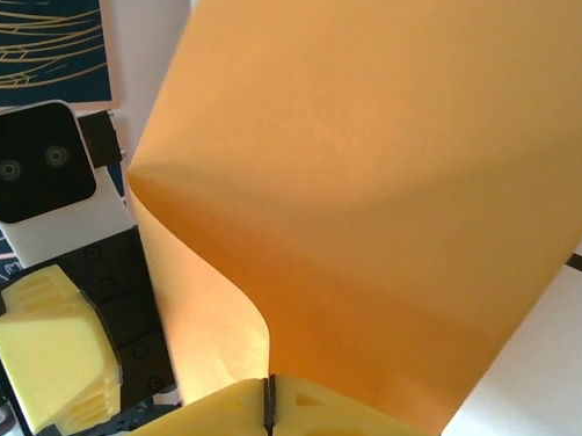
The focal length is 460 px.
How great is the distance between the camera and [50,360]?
0.380 feet

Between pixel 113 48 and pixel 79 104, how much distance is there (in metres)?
0.094

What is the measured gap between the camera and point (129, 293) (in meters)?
0.171

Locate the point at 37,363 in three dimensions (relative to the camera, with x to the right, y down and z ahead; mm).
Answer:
(-68, 39, 116)

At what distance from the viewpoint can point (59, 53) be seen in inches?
24.44

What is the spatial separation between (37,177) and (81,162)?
1.8 centimetres

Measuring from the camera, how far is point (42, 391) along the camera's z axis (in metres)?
0.116

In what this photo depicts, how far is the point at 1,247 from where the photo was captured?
0.661m

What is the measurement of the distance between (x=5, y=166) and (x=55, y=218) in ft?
0.090

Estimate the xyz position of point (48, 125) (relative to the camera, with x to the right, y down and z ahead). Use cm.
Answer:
(-9.6, -3.7, 17.6)

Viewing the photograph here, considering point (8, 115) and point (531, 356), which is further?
point (8, 115)

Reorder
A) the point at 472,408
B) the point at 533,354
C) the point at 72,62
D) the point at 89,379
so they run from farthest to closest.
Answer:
the point at 72,62 > the point at 472,408 > the point at 533,354 > the point at 89,379

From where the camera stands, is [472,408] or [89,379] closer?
[89,379]

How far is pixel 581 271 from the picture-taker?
0.402 feet

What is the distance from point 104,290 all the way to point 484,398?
0.143 meters

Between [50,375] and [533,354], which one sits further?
[533,354]

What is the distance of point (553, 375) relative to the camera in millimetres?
134

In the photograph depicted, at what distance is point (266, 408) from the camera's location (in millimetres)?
74

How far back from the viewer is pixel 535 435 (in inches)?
5.61

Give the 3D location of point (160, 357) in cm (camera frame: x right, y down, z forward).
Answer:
(-5.0, 5.4, 17.1)

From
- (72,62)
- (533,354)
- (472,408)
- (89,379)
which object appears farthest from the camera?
(72,62)

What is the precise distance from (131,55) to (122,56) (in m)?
0.013

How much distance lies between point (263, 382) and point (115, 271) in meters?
0.107
